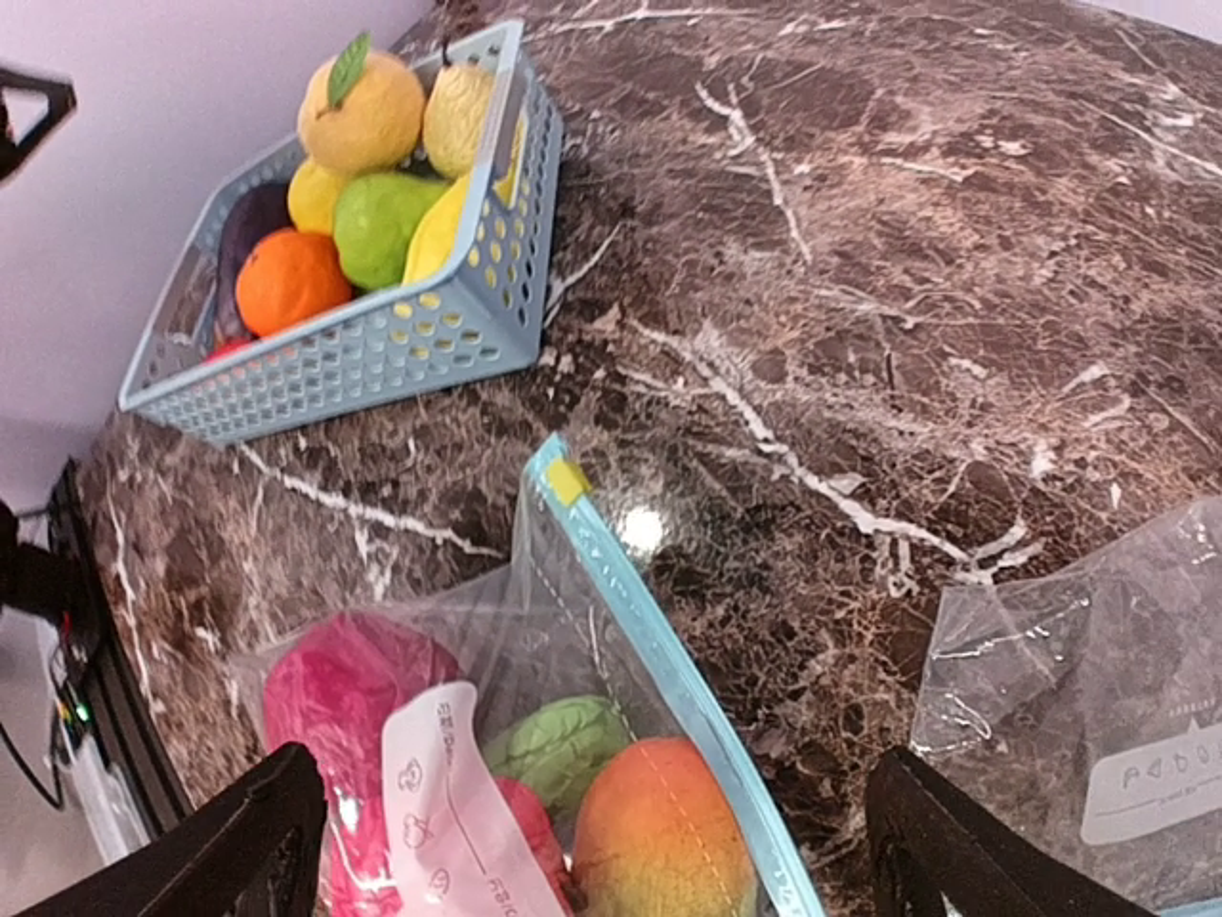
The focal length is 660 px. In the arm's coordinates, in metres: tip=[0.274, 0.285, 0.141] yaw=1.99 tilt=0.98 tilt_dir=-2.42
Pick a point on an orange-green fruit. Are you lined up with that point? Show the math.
Orange-green fruit: at (694, 868)
Going straight down, the gripper lands at: (724, 776)
Error right in the picture ~ -0.006 m
Error up in the picture ~ -0.025 m
Picture right, in the arm's axes = (cos(yaw), sin(yaw)) = (cos(1.99), sin(1.99)) = (-0.407, 0.913)
Picture up, in the arm's axes = (-sin(yaw), cos(yaw)) = (-0.913, -0.407)
Move = error right * picture right + error up * picture up = -0.006 * (-0.407, 0.913) + (-0.025) * (-0.913, -0.407) = (0.025, 0.005) m
Goal = tip + move = (0.274, 0.285) + (0.025, 0.005) = (0.299, 0.290) m
Length of the move = sqrt(0.025**2 + 0.005**2) = 0.025 m
Lined up (within 0.02 m)? 0.025 >= 0.02, so no
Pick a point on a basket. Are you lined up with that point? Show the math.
Basket: at (461, 325)
Going straight down, the gripper lands at: (724, 776)
Error right in the picture ~ -0.099 m
Error up in the picture ~ 0.179 m
Picture right, in the arm's axes = (cos(yaw), sin(yaw)) = (cos(1.99), sin(1.99)) = (-0.407, 0.913)
Picture up, in the arm's axes = (-sin(yaw), cos(yaw)) = (-0.913, -0.407)
Move = error right * picture right + error up * picture up = -0.099 * (-0.407, 0.913) + 0.179 * (-0.913, -0.407) = (-0.123, -0.163) m
Goal = tip + move = (0.274, 0.285) + (-0.123, -0.163) = (0.151, 0.122) m
Length of the move = sqrt((-0.123)**2 + (-0.163)**2) = 0.204 m
Lined up (within 0.02 m)? 0.204 >= 0.02, so no
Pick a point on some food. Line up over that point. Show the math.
Food: at (384, 205)
Going straight down, the gripper lands at: (724, 776)
Error right in the picture ~ -0.154 m
Error up in the picture ~ 0.273 m
Picture right, in the arm's axes = (cos(yaw), sin(yaw)) = (cos(1.99), sin(1.99)) = (-0.407, 0.913)
Picture up, in the arm's axes = (-sin(yaw), cos(yaw)) = (-0.913, -0.407)
Move = error right * picture right + error up * picture up = -0.154 * (-0.407, 0.913) + 0.273 * (-0.913, -0.407) = (-0.187, -0.252) m
Goal = tip + move = (0.274, 0.285) + (-0.187, -0.252) = (0.087, 0.033) m
Length of the move = sqrt((-0.187)**2 + (-0.252)**2) = 0.314 m
Lined up to begin with (within 0.02 m)? 0.314 >= 0.02, so no
